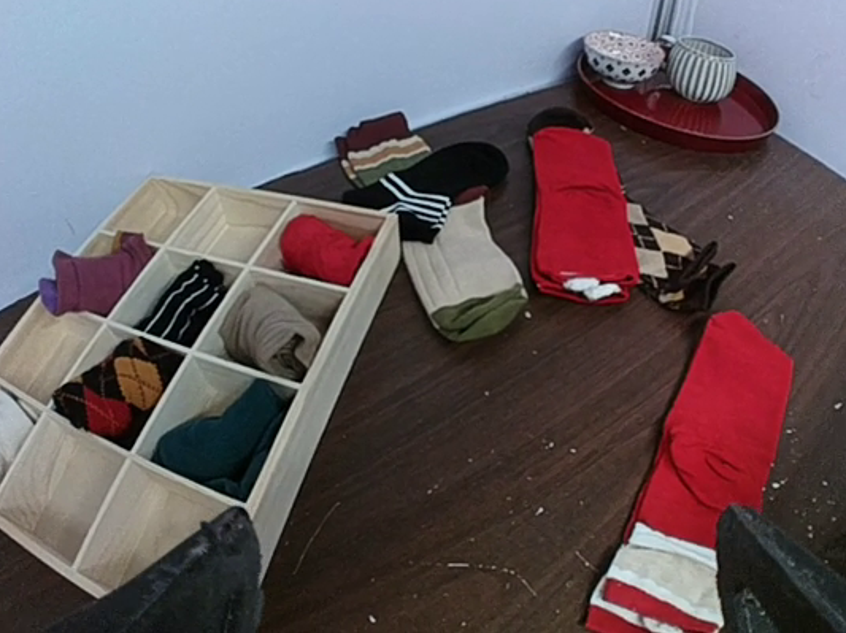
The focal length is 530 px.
In which direction and by how much should the end effector translate sideways to align with the red sock at (583,238)?
a: left by 8cm
b: right by 8cm
b
What is the depth gap between the gripper fingertips and the red sock at (583,238), along the approach direction only?
a: 36cm
b: 76cm
a
